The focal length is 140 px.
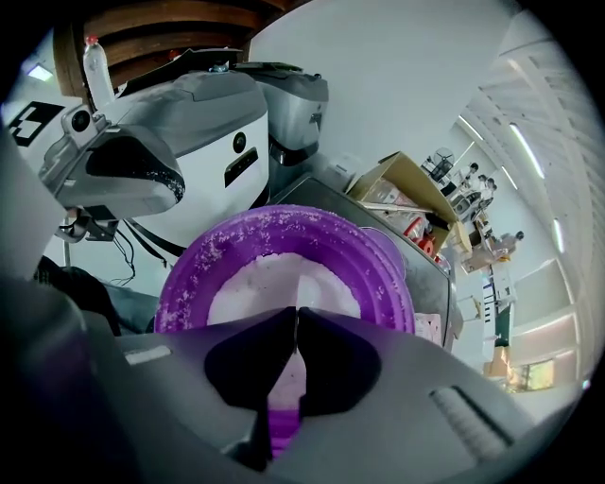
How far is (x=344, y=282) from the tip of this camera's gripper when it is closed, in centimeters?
7.0

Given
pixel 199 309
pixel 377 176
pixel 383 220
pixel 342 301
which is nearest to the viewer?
pixel 199 309

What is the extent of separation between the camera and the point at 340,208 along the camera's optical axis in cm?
35.6

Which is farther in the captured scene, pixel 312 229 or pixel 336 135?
pixel 336 135

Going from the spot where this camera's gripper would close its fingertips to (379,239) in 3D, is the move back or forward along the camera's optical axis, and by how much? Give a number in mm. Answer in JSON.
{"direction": "forward", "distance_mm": 221}

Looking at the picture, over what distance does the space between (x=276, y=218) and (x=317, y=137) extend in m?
1.030

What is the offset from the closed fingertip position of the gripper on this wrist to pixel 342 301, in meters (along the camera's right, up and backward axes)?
(0.053, -0.015, -0.036)

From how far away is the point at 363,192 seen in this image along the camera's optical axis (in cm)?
58.8

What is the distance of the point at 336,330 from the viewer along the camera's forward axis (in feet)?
0.229

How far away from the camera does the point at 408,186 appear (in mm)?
648

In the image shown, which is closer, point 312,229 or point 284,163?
point 312,229

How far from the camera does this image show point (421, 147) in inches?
29.77

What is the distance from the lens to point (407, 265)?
312 millimetres

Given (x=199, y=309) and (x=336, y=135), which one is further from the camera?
(x=336, y=135)

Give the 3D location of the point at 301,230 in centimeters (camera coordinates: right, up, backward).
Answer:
(0.1, 0.7, -12.5)

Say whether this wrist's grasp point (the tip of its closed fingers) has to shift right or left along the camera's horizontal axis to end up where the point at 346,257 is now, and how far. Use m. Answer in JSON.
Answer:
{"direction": "right", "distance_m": 0.051}

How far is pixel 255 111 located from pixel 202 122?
0.565 ft

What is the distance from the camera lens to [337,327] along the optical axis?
0.071 meters

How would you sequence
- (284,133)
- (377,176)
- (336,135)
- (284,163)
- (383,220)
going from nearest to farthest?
(383,220)
(377,176)
(284,133)
(284,163)
(336,135)

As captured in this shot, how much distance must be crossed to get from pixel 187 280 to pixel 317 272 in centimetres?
11.9

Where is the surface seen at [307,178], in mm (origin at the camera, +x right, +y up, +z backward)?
(22, 166, -382)

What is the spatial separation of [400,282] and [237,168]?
0.410m

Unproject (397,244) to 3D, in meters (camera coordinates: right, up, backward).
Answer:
(0.261, -0.018, -0.339)

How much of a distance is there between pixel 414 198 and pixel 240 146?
885 millimetres

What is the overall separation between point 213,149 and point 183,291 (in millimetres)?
292

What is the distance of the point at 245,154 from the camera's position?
0.345 metres

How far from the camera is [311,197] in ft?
1.148
